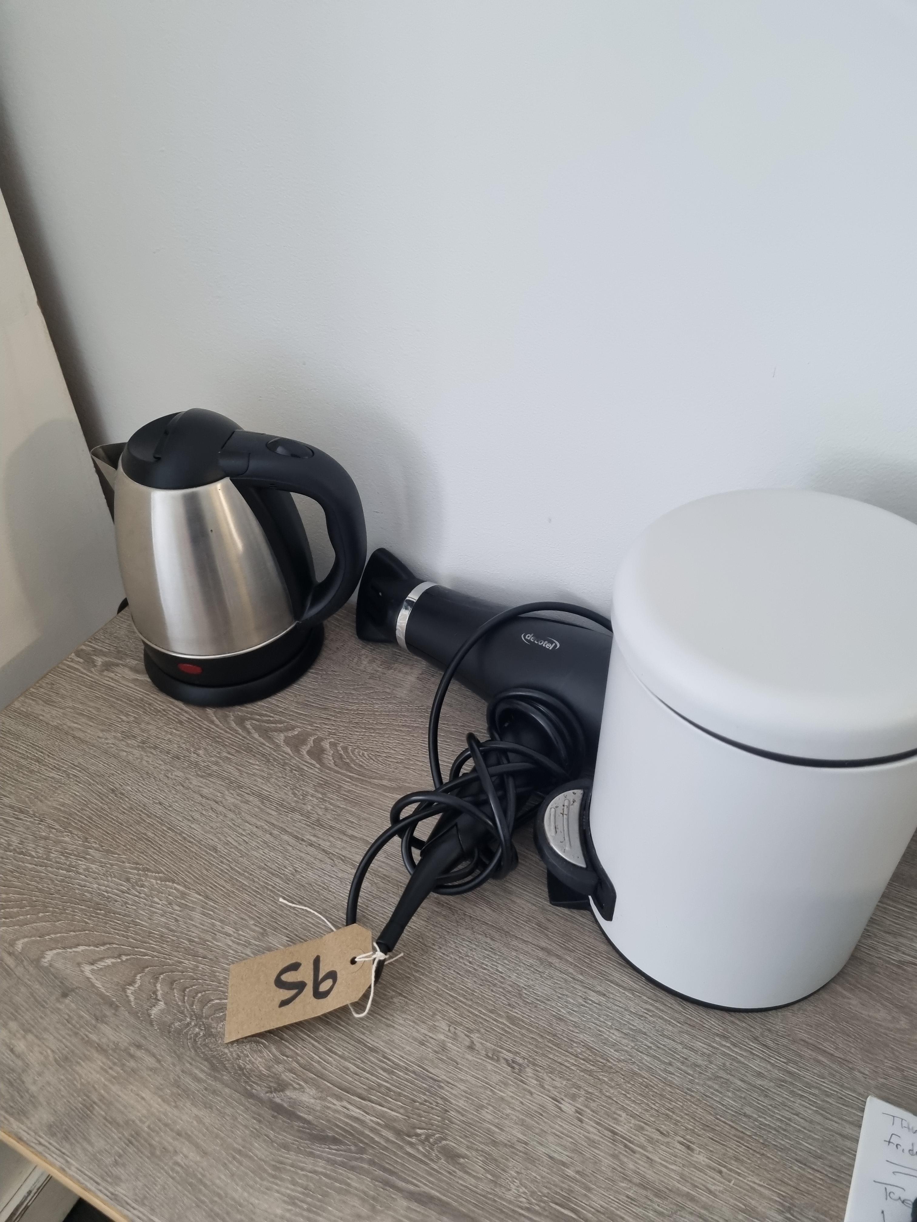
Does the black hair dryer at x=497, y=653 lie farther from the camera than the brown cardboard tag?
Yes.
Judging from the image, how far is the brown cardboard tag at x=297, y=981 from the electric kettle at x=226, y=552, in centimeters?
The distance is about 27.1 centimeters.
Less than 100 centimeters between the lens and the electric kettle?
Yes.
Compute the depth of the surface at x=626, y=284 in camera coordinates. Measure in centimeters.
Roughly 62.6 centimeters from the viewpoint.
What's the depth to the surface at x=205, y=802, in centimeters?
The depth is 71.0 centimeters.
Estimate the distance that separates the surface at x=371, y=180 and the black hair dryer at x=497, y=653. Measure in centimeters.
Somewhere around 31.3 centimeters.
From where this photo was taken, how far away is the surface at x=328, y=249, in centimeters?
It's about 71.1 centimeters away.
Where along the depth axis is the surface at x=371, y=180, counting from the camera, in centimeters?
The surface at x=371, y=180 sits about 66.8 centimeters away.
